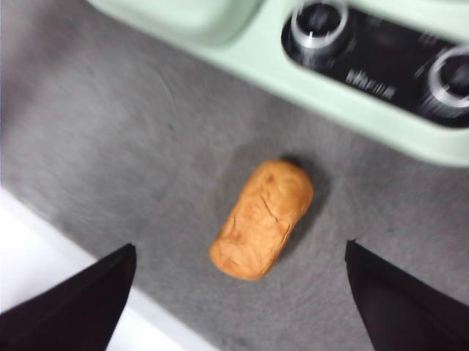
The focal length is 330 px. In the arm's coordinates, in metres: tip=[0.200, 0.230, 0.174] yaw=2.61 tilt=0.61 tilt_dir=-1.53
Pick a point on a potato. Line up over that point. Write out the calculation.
Potato: pixel (261, 220)
Going straight down, the gripper lands at: (305, 235)
Gap right in the picture: about -0.021 m
Gap up in the picture: about 0.013 m
Picture right, in the arm's axes = (cos(yaw), sin(yaw)) = (cos(2.61), sin(2.61)) = (-0.862, 0.507)
Picture up, in the arm's axes = (-sin(yaw), cos(yaw)) = (-0.507, -0.862)
Move = gap right * picture right + gap up * picture up = -0.021 * (-0.862, 0.507) + 0.013 * (-0.507, -0.862) = (0.012, -0.022) m
Target = tip + move = (0.200, 0.230) + (0.012, -0.022) = (0.212, 0.208) m
Distance to move = sqrt(0.012^2 + (-0.022)^2) = 0.025 m
Lined up already (within 0.02 m)? 0.025 >= 0.02, so no
